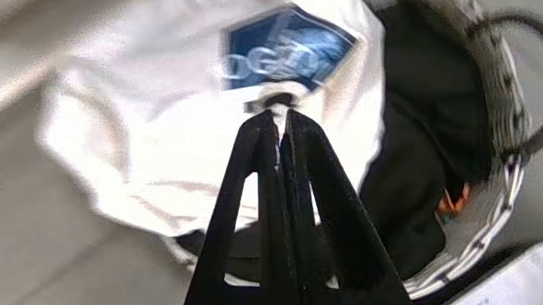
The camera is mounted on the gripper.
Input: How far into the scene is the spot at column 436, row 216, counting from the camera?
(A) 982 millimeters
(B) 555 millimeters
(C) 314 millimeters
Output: B
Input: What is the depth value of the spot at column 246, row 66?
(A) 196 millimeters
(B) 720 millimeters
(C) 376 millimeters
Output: C
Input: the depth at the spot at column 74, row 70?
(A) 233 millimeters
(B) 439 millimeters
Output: B
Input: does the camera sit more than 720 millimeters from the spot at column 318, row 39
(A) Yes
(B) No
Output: B
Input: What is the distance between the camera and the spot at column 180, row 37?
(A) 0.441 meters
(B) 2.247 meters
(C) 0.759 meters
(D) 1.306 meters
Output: A
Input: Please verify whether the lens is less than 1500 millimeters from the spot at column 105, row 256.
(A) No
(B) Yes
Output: B
